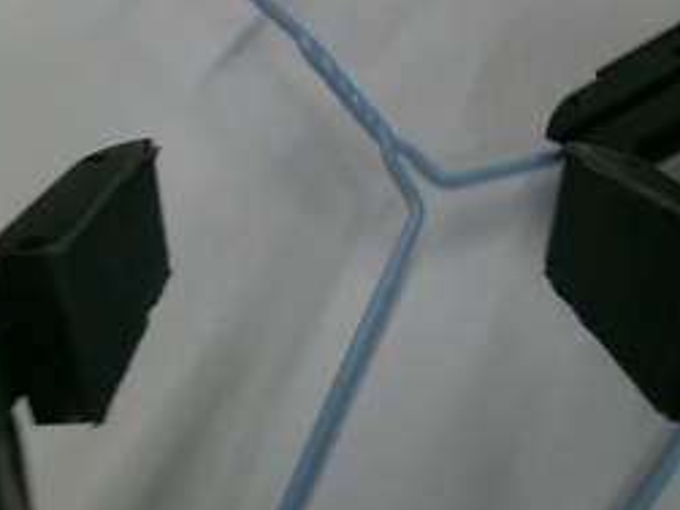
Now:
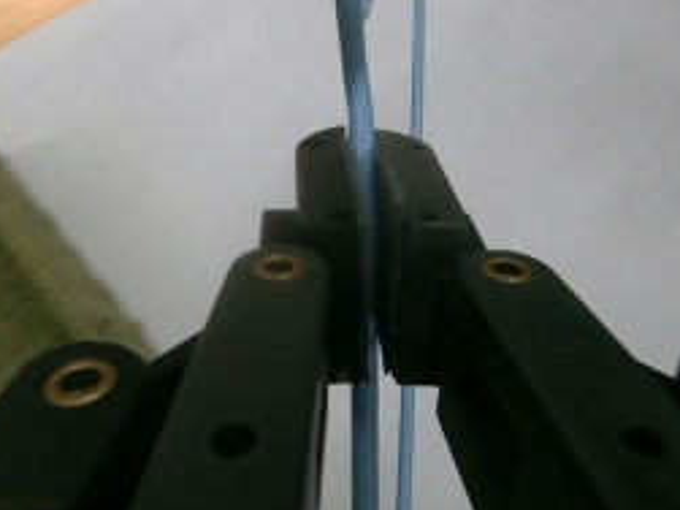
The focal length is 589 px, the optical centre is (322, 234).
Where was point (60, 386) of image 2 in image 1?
on the gripper
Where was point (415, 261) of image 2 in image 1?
on the gripper
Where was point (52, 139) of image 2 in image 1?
out of view
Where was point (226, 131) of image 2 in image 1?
out of view
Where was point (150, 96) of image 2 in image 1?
out of view
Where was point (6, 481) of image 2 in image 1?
on the gripper
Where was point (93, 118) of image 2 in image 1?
out of view
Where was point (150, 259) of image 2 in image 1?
out of view
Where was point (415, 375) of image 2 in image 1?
on the gripper
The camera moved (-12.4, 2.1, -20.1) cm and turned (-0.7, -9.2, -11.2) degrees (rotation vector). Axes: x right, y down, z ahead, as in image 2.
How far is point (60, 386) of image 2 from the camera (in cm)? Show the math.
Match in image 1: it moves with the camera, so can't triangulate
Depth by eye: about 6.4 cm
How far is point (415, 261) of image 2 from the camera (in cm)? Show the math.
Match in image 1: it moves with the camera, so can't triangulate
Depth by eye: about 8.7 cm
